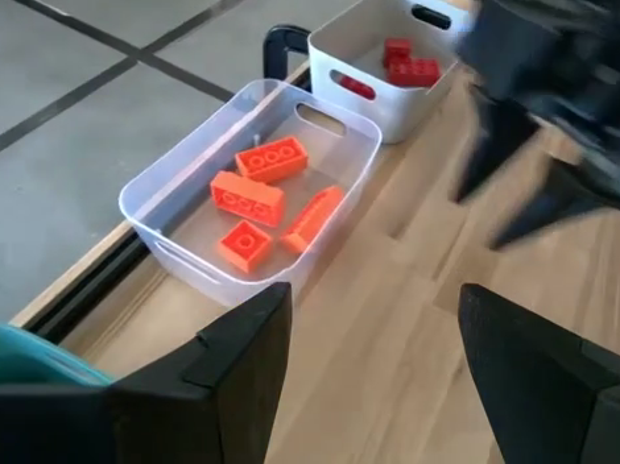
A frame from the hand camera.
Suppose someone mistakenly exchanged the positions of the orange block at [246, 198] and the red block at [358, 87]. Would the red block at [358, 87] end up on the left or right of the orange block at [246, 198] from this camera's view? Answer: left
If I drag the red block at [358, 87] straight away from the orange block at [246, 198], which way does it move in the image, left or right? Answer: right
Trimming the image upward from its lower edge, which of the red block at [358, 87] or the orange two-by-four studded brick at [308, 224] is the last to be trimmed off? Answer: the red block
